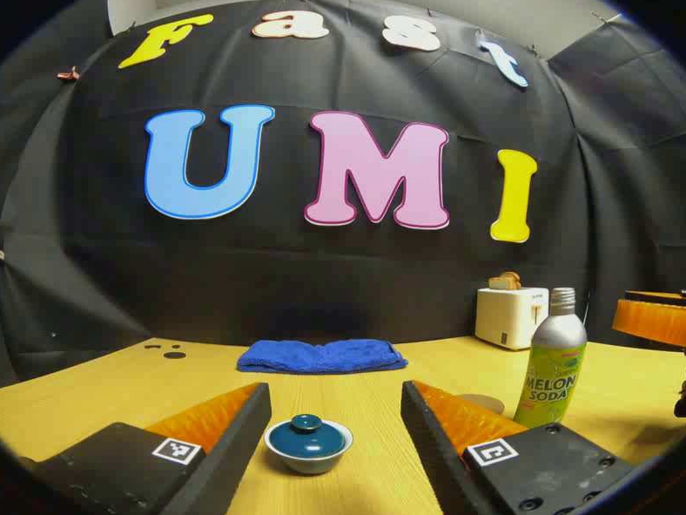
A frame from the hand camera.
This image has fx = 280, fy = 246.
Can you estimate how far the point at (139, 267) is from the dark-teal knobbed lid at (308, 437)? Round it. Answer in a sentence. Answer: A straight line from the dark-teal knobbed lid at (308, 437) to the point at (139, 267) would be 0.68 m long.
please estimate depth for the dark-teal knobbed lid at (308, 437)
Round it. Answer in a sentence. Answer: The camera depth at the dark-teal knobbed lid at (308, 437) is 0.20 m.
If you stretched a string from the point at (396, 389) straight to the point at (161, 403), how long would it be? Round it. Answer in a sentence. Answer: A straight line from the point at (396, 389) to the point at (161, 403) would be 0.38 m long.
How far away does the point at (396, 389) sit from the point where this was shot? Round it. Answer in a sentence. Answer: The photo places the point at (396, 389) at a depth of 0.43 m.
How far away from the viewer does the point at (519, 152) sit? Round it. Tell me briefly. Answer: The point at (519, 152) is at a depth of 0.74 m.
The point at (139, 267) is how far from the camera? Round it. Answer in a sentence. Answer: Seen from the camera, the point at (139, 267) lies at a depth of 0.61 m.
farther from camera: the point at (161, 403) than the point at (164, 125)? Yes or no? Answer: No.
